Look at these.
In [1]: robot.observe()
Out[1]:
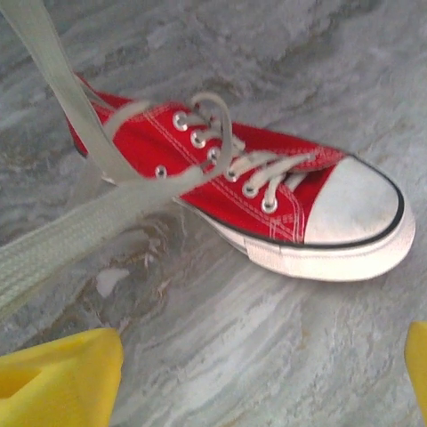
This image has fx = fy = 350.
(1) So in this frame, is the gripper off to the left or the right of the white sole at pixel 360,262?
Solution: left
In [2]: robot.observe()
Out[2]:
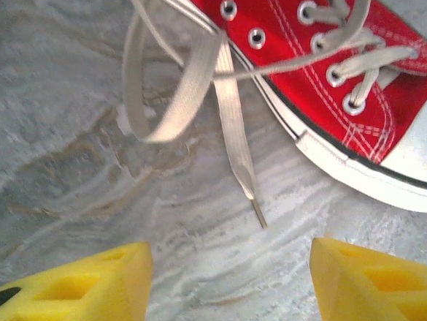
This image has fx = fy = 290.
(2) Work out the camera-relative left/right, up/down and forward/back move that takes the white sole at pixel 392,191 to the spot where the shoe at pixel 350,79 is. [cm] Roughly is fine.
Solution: 2 left, 5 up and 0 back
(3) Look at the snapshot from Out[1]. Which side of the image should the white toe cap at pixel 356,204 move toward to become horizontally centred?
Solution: left
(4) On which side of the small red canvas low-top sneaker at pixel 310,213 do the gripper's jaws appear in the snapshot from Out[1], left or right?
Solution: left
